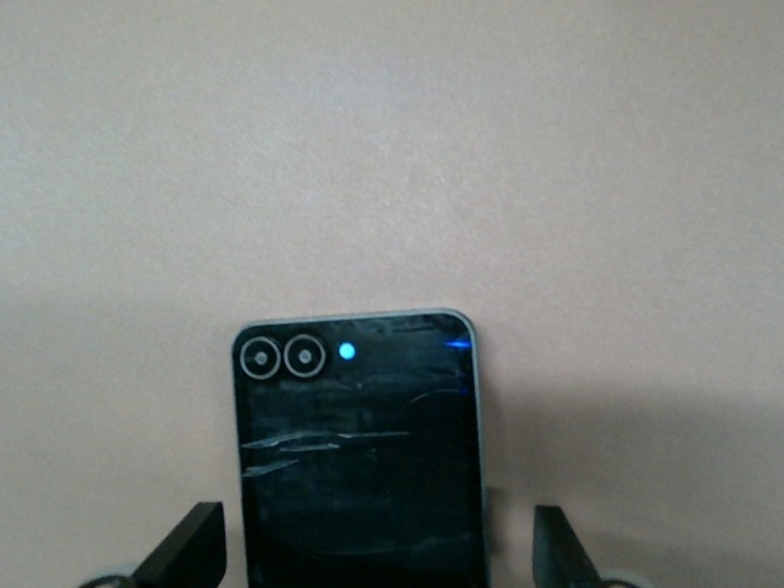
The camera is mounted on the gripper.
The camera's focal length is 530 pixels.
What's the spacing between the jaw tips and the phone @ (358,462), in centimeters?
2.3
